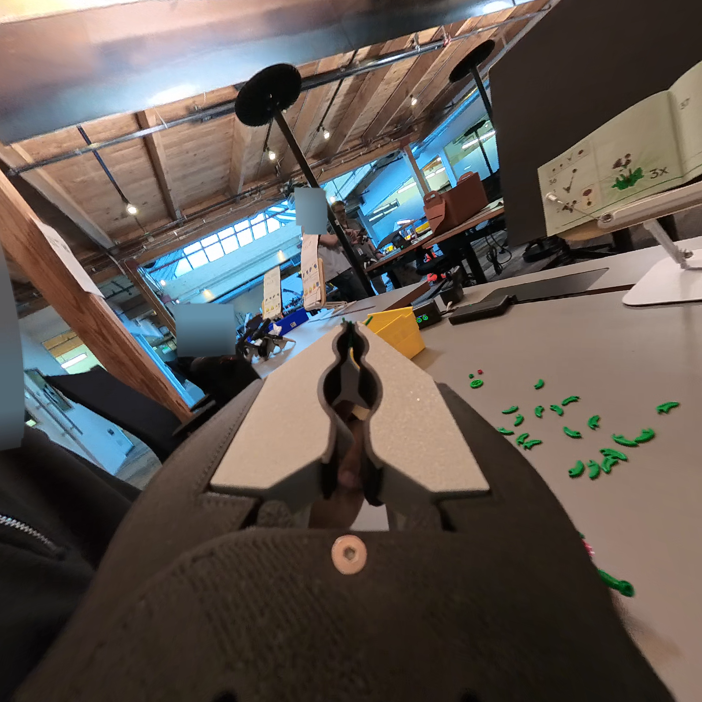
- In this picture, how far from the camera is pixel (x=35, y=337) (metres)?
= 4.890
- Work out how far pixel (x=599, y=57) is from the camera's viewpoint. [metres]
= 0.357
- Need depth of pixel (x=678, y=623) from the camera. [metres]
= 0.158
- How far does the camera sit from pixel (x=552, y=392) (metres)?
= 0.356
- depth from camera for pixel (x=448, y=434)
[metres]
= 0.077
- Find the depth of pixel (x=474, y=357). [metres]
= 0.528
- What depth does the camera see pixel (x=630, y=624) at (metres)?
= 0.166
